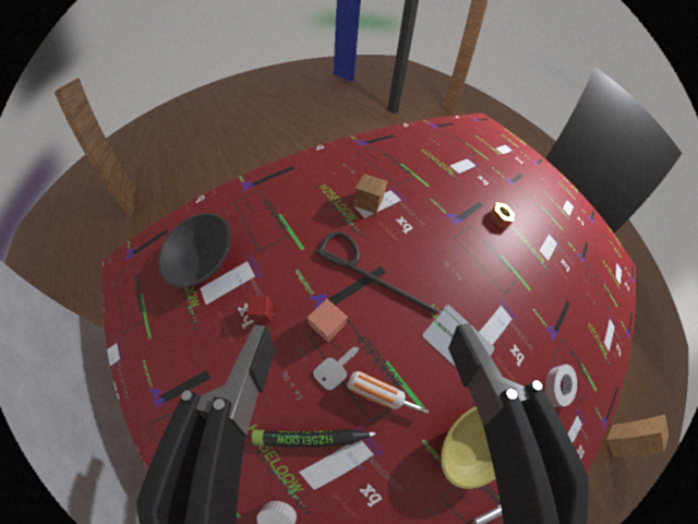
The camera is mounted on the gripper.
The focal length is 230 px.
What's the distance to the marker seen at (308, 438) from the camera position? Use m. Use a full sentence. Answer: From where the picture was taken, the marker seen at (308, 438) is about 0.170 meters away.
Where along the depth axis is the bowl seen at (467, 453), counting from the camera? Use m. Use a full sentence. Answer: The estimated depth of the bowl seen at (467, 453) from the camera is 0.170 meters.
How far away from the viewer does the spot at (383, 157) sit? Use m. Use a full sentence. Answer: The spot at (383, 157) lies at roughly 0.407 meters from the camera.
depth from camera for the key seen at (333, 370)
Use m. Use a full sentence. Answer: The distance from the camera to the key seen at (333, 370) is 0.218 meters.
